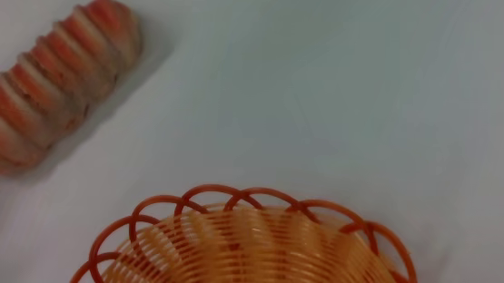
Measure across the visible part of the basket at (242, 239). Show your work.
Physical size ≈ 16.4 cm
Edge pixels: (100, 234), (394, 234)
Size in the image = 394 − 100 = 294 px
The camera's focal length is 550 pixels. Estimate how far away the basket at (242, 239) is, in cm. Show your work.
Depth = focal length × physical size ÷ size in the image = 550 × 16.4 ÷ 294 = 30.7 cm
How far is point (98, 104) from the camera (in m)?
0.381
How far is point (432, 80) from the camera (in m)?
0.323
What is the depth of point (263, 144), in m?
0.333
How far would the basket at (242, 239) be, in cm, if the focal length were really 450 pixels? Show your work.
Depth = focal length × physical size ÷ size in the image = 450 × 16.4 ÷ 294 = 25.1 cm
